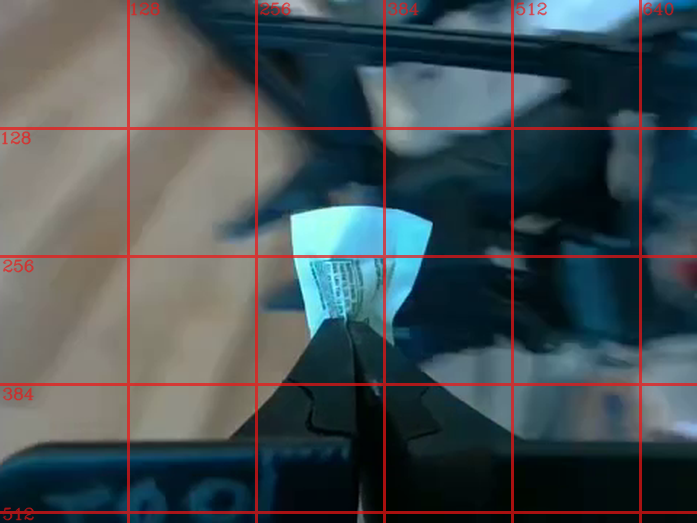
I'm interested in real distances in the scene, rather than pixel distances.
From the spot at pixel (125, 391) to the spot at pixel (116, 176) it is 5in.
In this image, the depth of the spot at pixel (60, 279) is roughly 9in.
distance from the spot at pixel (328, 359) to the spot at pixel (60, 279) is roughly 8in
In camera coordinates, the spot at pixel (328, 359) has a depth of 3in.
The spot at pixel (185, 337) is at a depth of 11in.
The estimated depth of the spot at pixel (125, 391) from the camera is 9in.
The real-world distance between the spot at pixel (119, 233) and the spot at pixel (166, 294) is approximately 2in.
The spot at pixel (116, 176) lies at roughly 11in from the camera.
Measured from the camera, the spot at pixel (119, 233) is 10in away.
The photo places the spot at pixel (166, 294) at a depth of 11in.
